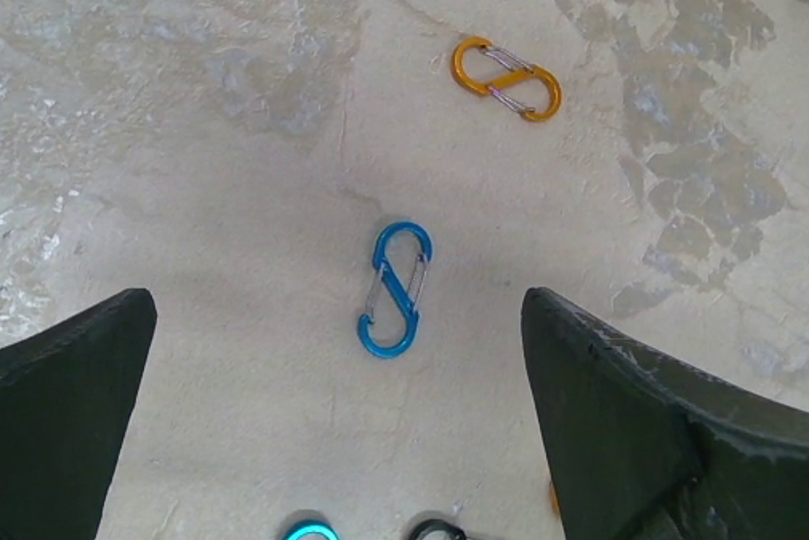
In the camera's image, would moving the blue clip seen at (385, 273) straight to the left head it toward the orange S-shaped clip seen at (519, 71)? No
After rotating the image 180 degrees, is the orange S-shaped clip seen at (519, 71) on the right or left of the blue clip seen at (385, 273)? Left
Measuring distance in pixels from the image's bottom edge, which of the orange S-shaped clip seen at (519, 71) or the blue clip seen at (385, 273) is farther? The orange S-shaped clip
